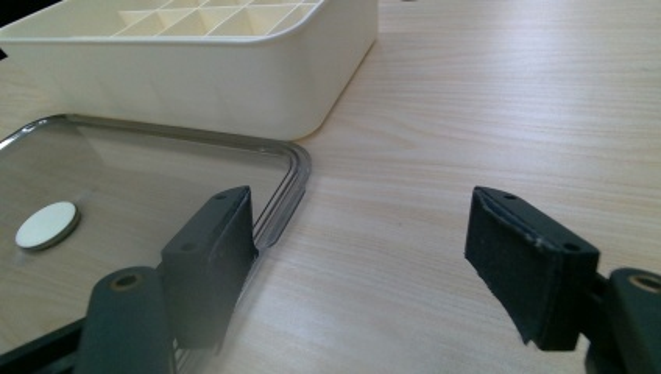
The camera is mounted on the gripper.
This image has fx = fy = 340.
> What's the depth to the box at [219, 80]?
209 mm
> Tell me which of point [345, 130] and point [460, 214] sits nearer to the lens.
point [460, 214]
> Which is nearest the camera out of point [604, 56] and point [309, 75]?
point [309, 75]
> Is the camera closer to point [630, 186] than to the lid at [158, 178]? (Y/N)
Y
> Estimate the real-world distance between the lid at [158, 178] and the box at [219, 80].
82 mm
> Given 130 mm, is the knob at [49, 226] nearer the camera than that? (Y/N)
N
> If you measured from the camera, would point [131, 22] or point [583, 52] be closer?
point [583, 52]
